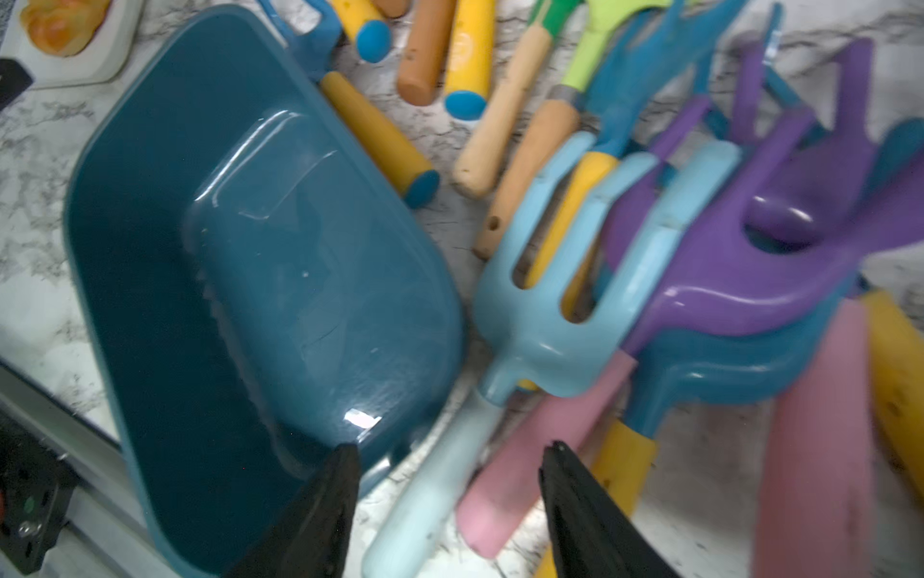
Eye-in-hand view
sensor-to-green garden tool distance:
159mm
